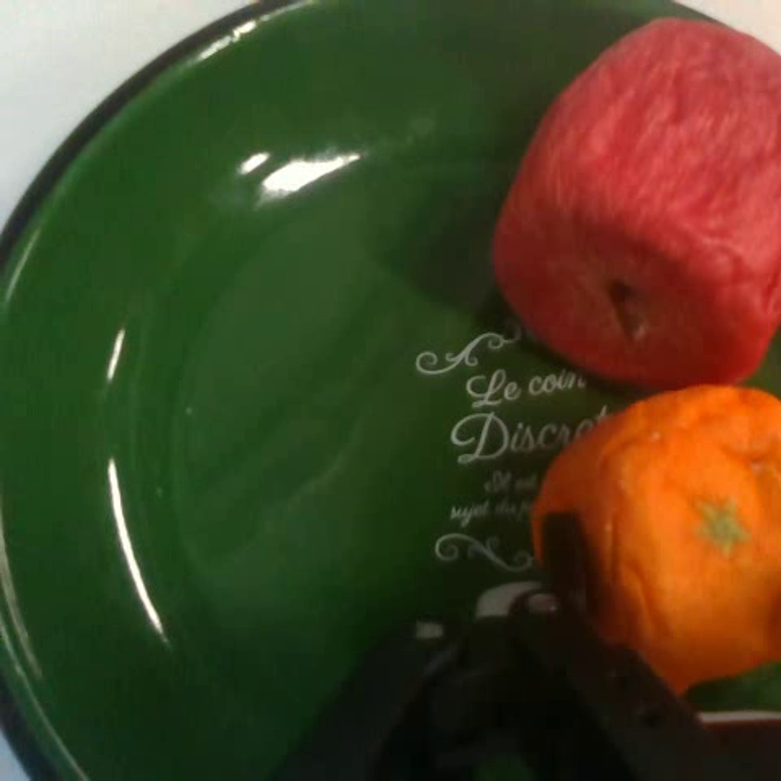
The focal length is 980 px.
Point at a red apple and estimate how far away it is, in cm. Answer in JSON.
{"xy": [667, 196], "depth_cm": 18.9}
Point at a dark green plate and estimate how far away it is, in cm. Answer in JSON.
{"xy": [244, 407], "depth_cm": 22.4}
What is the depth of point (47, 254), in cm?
20.5
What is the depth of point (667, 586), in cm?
15.8
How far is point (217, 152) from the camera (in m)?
0.229
